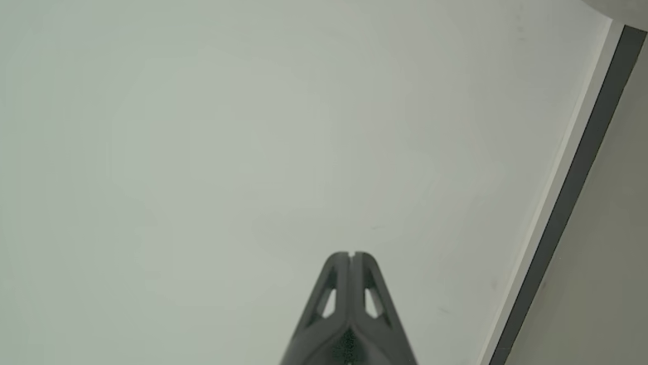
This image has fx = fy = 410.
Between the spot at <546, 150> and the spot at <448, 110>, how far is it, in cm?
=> 20.0 centimetres
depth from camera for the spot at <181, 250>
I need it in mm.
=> 791 millimetres
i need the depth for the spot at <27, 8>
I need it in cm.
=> 61.9 centimetres
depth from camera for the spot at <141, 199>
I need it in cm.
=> 74.5 centimetres
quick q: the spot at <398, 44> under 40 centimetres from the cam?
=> no
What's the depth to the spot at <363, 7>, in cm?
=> 61.5 centimetres
